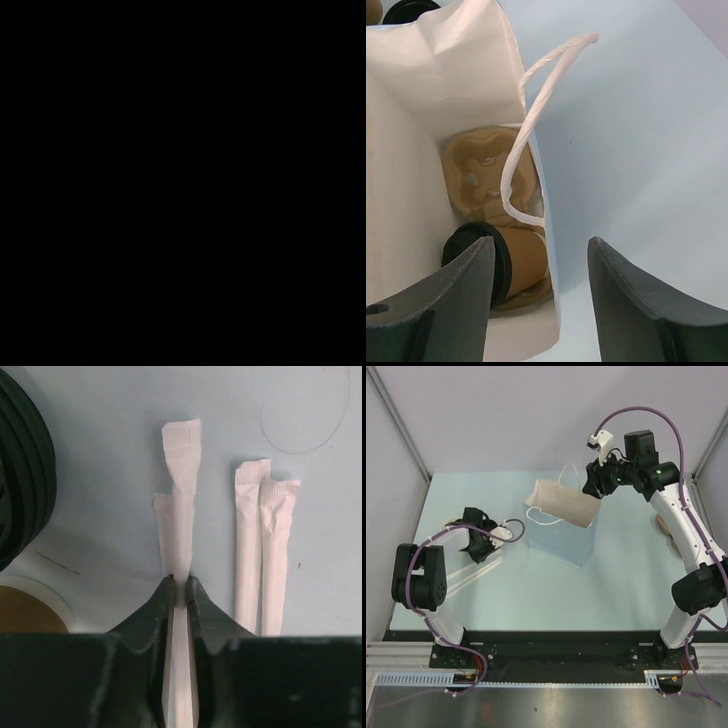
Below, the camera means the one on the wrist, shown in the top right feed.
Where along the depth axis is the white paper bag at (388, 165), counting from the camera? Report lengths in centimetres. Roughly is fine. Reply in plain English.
In this image, the depth of the white paper bag at (388, 165) is roughly 27 cm.
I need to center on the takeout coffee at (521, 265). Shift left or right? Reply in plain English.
From the hand's current position, the takeout coffee at (521, 265) is to the left.
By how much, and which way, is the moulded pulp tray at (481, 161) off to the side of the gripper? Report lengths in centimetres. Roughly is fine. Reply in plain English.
The side-to-side move that centers the gripper on the moulded pulp tray at (481, 161) is 7 cm left.
